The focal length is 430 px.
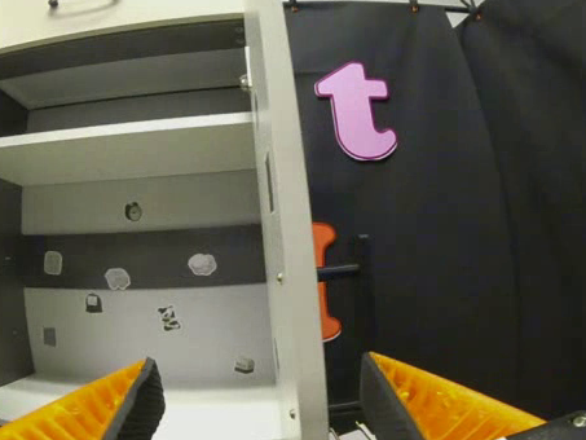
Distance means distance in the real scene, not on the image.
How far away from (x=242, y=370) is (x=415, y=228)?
1.652 ft

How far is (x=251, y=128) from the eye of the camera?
1.667 ft

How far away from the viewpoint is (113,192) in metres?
0.72

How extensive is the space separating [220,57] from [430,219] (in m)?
0.61

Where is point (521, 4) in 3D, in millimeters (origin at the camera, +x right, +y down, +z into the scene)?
(606, -589, 802)

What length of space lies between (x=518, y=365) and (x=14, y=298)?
3.682 feet

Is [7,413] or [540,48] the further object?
[540,48]

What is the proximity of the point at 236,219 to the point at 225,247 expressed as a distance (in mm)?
61

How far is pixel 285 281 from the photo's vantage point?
0.20 metres

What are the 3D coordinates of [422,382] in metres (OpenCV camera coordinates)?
(0.045, 0.063, 0.127)

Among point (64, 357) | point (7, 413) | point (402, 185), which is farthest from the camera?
point (402, 185)

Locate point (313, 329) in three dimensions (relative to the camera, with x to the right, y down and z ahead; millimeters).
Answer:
(10, 59, 191)

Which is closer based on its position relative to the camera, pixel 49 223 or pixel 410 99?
pixel 49 223

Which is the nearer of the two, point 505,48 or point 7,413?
point 7,413

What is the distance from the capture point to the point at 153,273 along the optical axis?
0.72 metres

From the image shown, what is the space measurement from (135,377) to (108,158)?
1.683ft

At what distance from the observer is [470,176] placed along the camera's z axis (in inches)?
36.73

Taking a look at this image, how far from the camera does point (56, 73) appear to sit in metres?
0.54

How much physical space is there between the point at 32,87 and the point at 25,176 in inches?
7.12

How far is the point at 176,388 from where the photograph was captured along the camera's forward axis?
660 millimetres

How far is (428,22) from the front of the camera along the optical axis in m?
1.01

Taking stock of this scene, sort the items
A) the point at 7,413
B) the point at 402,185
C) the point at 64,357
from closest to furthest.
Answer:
the point at 7,413 → the point at 64,357 → the point at 402,185

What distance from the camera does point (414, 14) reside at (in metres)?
1.01
